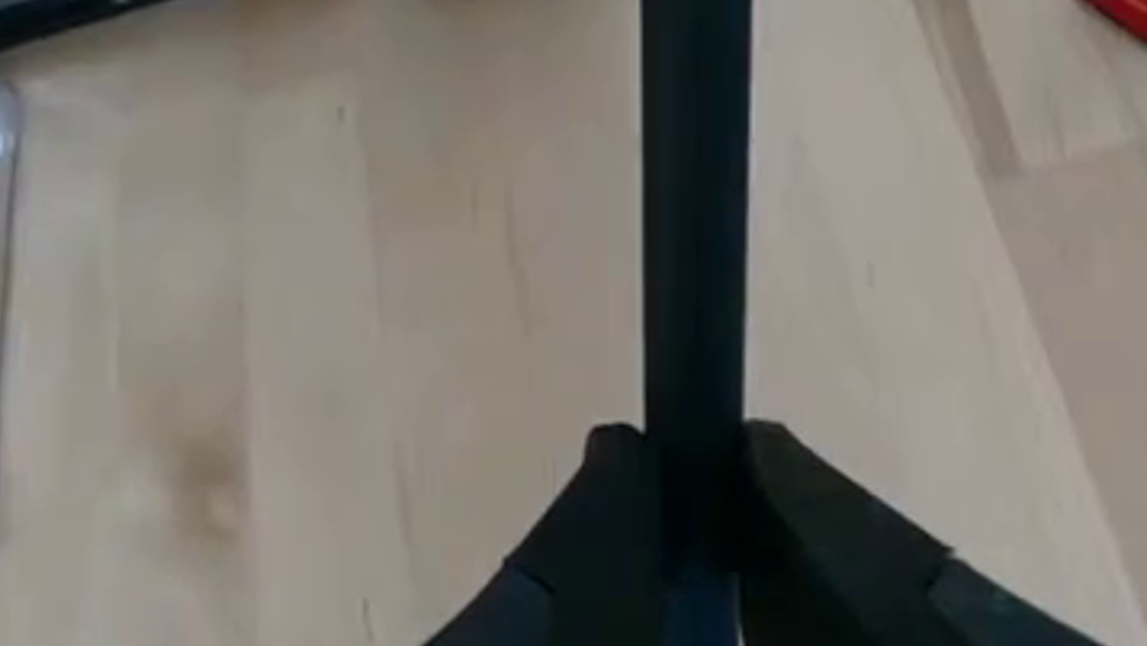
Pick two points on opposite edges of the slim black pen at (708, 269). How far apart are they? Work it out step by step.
Actual span ≈ 1.0 cm
Opposite edges: (644, 269), (746, 269)
Span in pixels = 746 - 644 = 102 px
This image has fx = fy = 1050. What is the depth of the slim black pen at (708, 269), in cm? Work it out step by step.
Depth = focal length × actual span / span in pixels = 1050 × 1.0 / 102 = 10.3 cm
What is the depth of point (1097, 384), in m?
0.278
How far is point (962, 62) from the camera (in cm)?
32.4
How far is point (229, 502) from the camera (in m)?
0.321
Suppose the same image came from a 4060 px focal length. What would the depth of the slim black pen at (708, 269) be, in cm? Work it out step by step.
Depth = focal length × actual span / span in pixels = 4060 × 1.0 / 102 = 39.8 cm
